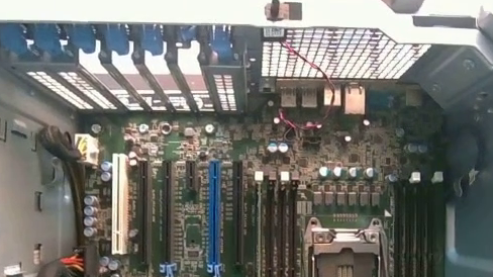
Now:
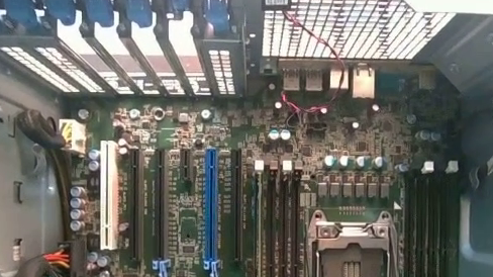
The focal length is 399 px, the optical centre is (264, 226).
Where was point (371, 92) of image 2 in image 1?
[361, 109]
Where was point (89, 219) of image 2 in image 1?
[101, 226]
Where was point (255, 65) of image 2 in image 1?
[254, 84]
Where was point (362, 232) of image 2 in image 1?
[354, 237]
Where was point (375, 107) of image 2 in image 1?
[366, 122]
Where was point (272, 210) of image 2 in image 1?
[271, 217]
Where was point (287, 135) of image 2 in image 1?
[285, 148]
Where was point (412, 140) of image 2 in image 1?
[401, 152]
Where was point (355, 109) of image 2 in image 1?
[347, 124]
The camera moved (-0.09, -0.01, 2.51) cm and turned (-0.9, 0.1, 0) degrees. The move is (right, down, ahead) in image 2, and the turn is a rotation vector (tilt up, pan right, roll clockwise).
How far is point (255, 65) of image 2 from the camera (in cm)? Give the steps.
Match in image 1: (254, 84)
Lens distortion: small
Without the rotation = (254, 84) rotated by (0.9, -0.1, 0) degrees = (253, 77)
Disparity in y = 77 - 65 = 12 px
Pixels from centre = 77 - 226 = -149 px
Depth = (focal length * move down - pixels from centre * move ahead) / disparity = (399 * (-0.01) - (-149) * 2.51) / 12 = (-3.99 - (-373.99)) / 12 = 370 / 12 = 30.8 cm
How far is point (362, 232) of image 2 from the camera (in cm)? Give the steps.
Match in image 1: (354, 237)
Lens distortion: small
Without the rotation = (354, 237) rotated by (0.9, -0.1, 0) degrees = (353, 231)
Disparity in x = 353 - 362 = -9 px, too small to triangulate
Estimated depth ~ 32.7 cm
